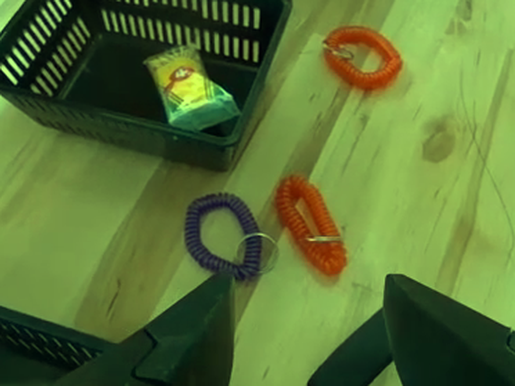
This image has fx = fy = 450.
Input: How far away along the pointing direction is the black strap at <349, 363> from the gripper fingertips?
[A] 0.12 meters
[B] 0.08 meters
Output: [B] 0.08 meters
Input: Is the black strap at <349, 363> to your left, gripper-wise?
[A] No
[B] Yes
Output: [A] No
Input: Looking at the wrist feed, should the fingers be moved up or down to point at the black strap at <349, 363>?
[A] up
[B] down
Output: [B] down
